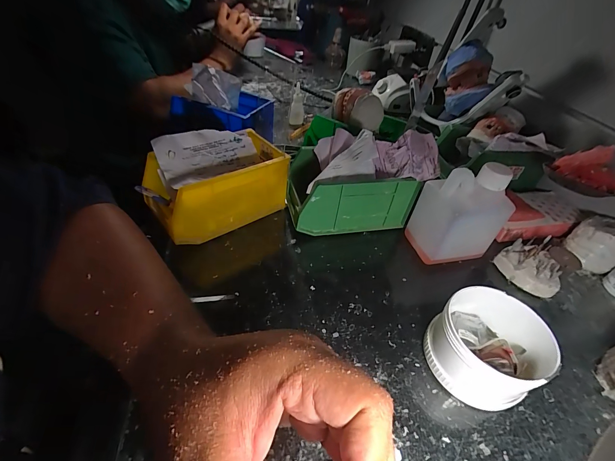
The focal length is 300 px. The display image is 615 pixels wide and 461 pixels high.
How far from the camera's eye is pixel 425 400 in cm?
27.4

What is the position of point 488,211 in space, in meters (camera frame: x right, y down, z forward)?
(0.208, -0.022, 0.347)

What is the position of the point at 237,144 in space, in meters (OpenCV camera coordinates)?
(-0.100, -0.122, 0.426)

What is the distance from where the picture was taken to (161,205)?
37.2cm

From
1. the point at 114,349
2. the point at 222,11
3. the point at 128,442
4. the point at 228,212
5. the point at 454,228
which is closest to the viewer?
the point at 114,349

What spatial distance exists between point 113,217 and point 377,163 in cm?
33.8

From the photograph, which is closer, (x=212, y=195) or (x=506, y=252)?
(x=212, y=195)

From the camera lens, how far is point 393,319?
33.2cm

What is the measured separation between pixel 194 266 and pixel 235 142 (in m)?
0.180

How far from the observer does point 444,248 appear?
375 mm

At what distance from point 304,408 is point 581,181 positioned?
45.2 cm

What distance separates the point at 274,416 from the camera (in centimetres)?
13.6

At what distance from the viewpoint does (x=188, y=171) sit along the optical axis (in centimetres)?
38.7

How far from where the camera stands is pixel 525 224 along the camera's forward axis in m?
0.428

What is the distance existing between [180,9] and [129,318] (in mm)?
894

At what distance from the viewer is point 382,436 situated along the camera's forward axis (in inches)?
4.83

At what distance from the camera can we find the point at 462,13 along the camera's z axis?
61.3cm

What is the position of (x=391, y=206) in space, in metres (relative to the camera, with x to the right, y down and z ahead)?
(0.115, -0.033, 0.414)

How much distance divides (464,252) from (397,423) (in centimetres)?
22.9

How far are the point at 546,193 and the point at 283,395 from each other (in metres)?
0.559

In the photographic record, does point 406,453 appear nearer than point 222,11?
Yes

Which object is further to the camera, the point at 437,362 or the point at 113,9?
the point at 113,9

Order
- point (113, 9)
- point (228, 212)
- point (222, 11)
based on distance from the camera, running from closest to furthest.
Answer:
point (228, 212) < point (113, 9) < point (222, 11)
